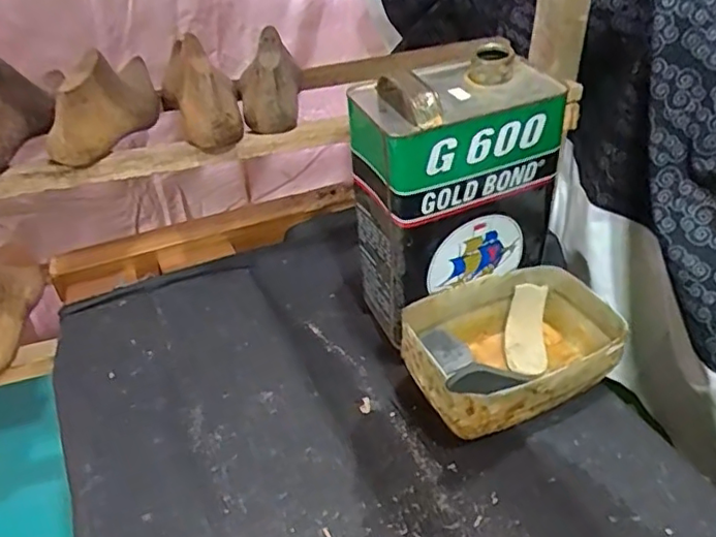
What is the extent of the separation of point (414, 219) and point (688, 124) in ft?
1.08

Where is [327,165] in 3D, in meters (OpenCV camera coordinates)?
(-0.061, -0.203, 1.225)

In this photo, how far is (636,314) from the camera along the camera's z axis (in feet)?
2.69

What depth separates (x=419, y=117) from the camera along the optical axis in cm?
48.3

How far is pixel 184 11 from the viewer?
3.575ft

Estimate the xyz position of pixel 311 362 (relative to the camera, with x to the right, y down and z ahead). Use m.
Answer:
(-0.048, 0.097, 0.638)

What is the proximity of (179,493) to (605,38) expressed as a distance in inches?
26.56

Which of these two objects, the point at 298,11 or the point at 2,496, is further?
the point at 298,11

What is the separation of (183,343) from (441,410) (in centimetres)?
28.6

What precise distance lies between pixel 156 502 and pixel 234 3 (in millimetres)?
889

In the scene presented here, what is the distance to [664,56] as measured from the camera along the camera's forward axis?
0.61 metres

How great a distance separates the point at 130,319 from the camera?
2.224ft

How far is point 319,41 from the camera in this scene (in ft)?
3.92

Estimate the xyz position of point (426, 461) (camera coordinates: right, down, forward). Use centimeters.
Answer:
(6.1, 17.1, 55.1)

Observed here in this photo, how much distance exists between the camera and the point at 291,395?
576 millimetres

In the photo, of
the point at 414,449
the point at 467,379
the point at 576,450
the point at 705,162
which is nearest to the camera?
the point at 467,379

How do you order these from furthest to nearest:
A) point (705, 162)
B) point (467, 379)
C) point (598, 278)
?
point (598, 278) > point (705, 162) > point (467, 379)

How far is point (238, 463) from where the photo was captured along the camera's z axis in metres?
0.52

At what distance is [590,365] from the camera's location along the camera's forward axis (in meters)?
0.51

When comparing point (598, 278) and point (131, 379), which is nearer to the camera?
point (131, 379)

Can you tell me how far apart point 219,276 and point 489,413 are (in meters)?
0.37

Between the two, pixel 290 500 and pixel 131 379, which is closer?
pixel 290 500

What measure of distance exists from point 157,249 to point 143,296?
0.09m
